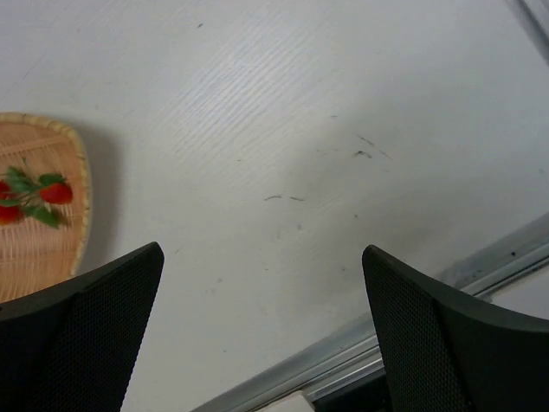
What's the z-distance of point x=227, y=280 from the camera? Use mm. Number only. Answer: 336
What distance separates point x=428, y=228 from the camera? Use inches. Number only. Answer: 11.3
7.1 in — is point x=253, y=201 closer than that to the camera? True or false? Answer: False.
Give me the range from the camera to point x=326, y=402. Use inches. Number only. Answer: 13.6
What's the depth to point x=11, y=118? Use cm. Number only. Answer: 31.5
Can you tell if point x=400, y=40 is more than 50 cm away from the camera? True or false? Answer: False.
